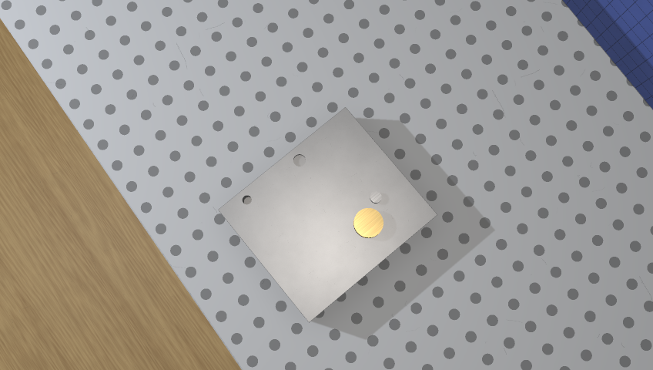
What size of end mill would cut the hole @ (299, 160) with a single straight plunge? 0.016 meters
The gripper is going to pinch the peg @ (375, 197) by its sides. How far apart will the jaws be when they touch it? 0.014 meters
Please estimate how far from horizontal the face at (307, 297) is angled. 0°
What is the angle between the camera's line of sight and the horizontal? 81°
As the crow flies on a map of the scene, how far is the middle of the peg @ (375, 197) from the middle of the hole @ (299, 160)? 0.107 meters
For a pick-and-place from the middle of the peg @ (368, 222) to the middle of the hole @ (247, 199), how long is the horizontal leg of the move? 0.155 meters
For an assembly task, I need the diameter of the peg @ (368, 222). 0.037 meters
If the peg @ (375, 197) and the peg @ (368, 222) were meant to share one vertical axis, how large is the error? 0.034 meters
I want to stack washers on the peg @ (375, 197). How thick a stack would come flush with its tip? 0.006 meters
